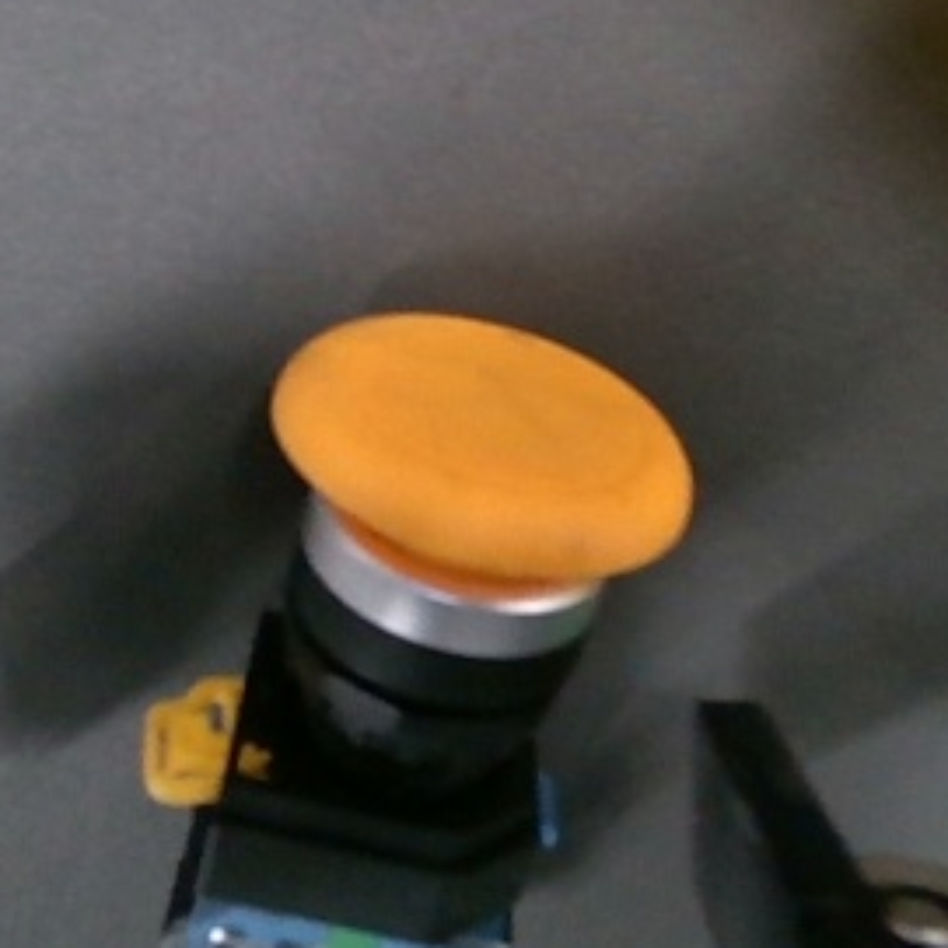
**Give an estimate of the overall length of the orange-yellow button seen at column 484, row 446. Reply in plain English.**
close to 0.039 metres

